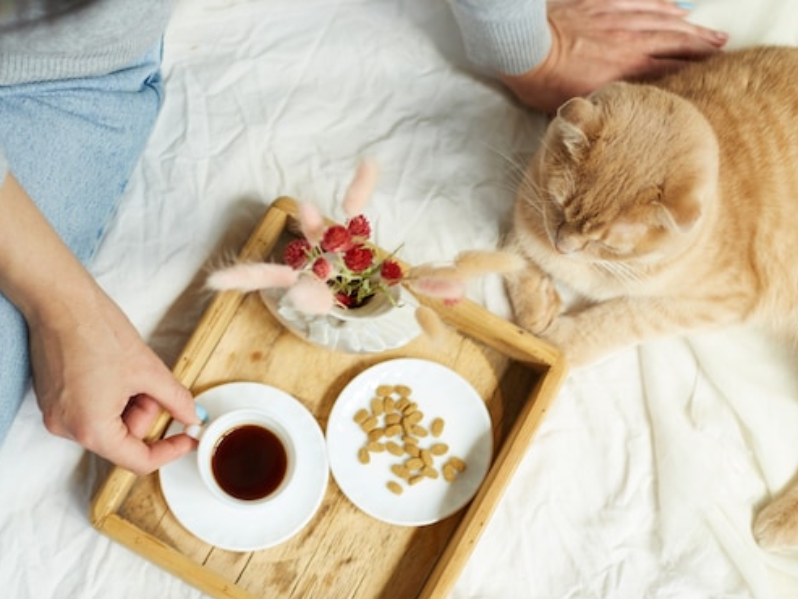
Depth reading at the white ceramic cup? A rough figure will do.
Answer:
104 centimeters
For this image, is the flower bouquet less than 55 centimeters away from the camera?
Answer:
no
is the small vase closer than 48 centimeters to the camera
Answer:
no
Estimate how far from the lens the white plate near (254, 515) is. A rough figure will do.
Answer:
104 centimeters
